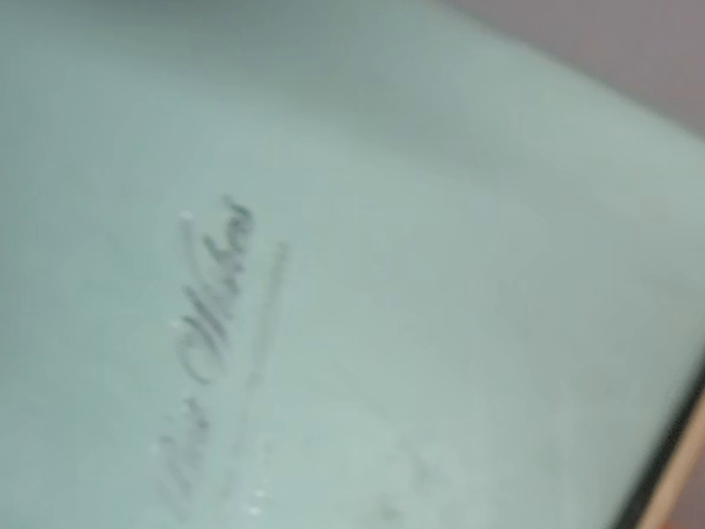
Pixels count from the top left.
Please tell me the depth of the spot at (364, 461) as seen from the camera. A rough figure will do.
Estimated at 7 centimetres.

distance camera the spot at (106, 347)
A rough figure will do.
The spot at (106, 347) sits about 9 centimetres away.

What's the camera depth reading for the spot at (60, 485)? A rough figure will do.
Estimated at 10 centimetres.

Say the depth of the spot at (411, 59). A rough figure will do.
It's 7 centimetres away.

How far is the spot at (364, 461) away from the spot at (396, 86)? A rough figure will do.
Around 4 centimetres.

